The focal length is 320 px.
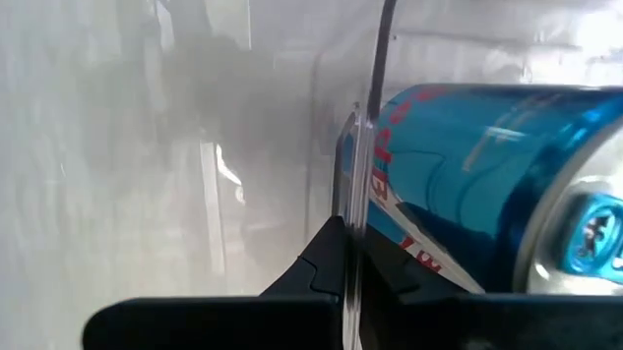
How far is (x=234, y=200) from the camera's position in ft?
0.593

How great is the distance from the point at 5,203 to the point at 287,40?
0.520 feet

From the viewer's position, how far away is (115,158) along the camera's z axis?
0.526 ft

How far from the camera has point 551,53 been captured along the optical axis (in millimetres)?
201

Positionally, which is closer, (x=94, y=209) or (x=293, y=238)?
(x=94, y=209)

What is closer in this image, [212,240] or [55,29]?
[55,29]

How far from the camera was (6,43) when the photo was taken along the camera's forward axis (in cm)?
13.8

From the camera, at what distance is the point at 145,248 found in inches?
6.95

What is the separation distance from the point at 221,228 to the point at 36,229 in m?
0.090

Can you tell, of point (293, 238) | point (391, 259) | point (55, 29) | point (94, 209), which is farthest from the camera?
point (293, 238)

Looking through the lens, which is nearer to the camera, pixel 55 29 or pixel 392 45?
pixel 55 29

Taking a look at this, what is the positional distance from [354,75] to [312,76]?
2.4 cm

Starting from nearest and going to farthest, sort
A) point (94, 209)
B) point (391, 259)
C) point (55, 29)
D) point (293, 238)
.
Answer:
1. point (391, 259)
2. point (55, 29)
3. point (94, 209)
4. point (293, 238)

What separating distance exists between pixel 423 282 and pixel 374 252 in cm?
1.6

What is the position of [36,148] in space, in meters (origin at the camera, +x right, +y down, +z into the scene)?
(-0.130, -0.012, 0.151)

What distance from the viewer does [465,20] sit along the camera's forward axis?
0.599 feet

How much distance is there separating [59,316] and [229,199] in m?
0.113

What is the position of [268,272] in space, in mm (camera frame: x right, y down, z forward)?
(-27, 61, 199)

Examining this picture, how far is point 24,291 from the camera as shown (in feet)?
0.553

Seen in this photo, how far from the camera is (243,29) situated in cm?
15.7

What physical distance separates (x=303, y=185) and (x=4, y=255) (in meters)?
0.156

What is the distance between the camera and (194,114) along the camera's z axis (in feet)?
0.534

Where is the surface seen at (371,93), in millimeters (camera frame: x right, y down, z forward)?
(34, -46, 181)
